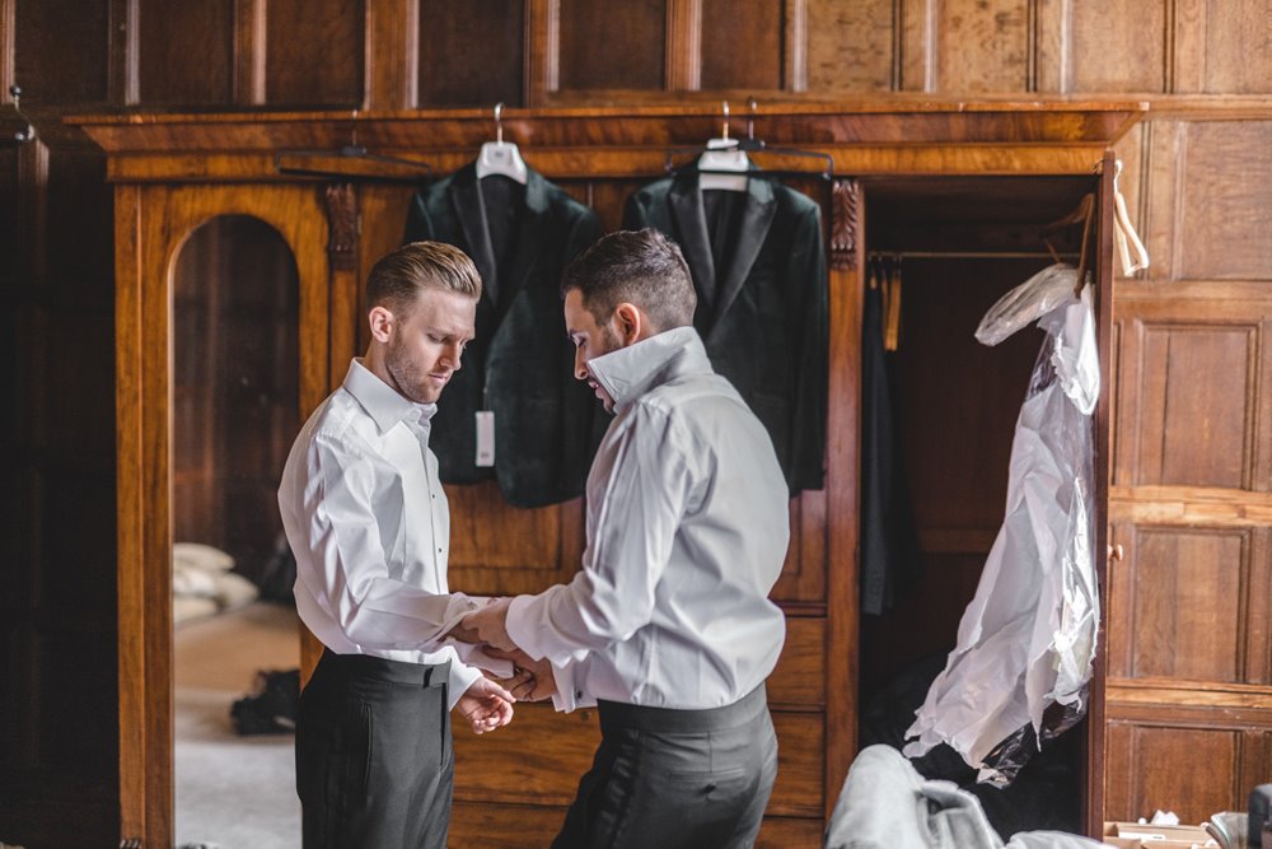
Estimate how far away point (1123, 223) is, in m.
2.678
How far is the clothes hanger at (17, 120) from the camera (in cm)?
363.9
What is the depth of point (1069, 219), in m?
2.756
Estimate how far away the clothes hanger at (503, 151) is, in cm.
280.5
